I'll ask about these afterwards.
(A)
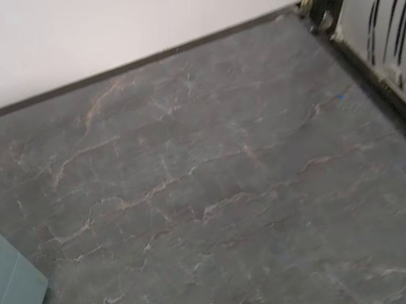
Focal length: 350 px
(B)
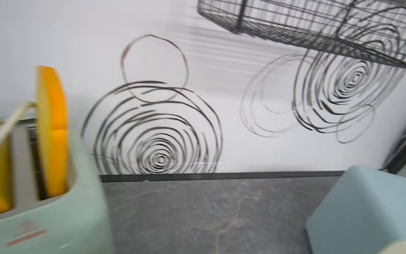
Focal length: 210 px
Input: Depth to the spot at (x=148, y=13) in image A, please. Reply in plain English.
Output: Estimated at 403 mm.
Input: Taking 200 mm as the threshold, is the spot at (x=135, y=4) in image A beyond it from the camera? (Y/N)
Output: Y
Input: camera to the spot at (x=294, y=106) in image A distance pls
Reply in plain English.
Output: About 325 mm.
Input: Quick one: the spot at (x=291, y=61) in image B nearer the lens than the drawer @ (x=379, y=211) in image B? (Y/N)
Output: N
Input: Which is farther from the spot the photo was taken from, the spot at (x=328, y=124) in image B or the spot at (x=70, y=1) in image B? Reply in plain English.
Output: I think the spot at (x=328, y=124) in image B.
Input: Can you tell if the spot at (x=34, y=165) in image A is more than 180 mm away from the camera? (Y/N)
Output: Y
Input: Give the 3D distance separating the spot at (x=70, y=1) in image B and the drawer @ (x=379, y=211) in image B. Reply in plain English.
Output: ~502 mm
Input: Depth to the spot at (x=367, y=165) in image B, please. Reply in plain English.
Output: 703 mm, roughly.
